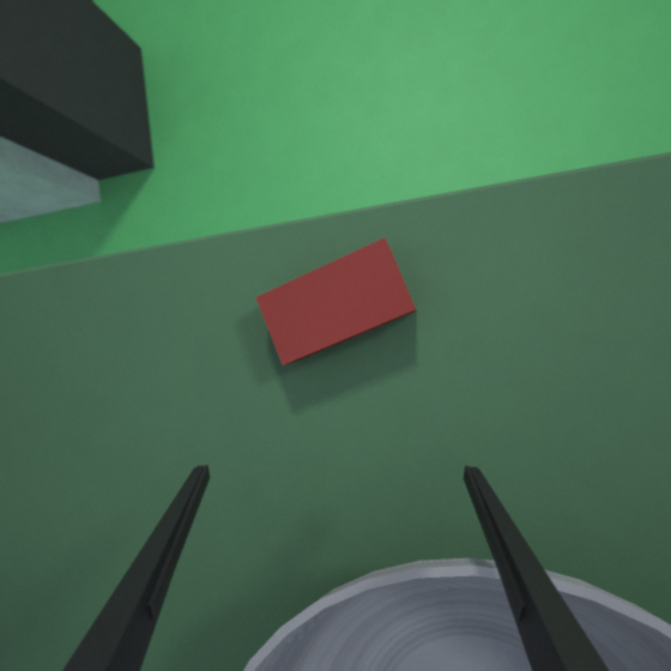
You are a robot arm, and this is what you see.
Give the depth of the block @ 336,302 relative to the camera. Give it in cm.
17.5 centimetres
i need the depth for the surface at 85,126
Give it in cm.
100.2 centimetres
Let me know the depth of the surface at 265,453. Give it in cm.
19.9 centimetres
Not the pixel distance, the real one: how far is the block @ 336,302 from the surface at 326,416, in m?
0.053 metres
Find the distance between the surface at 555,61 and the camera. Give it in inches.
40.0 inches
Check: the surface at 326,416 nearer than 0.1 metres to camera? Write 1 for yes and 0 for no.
0
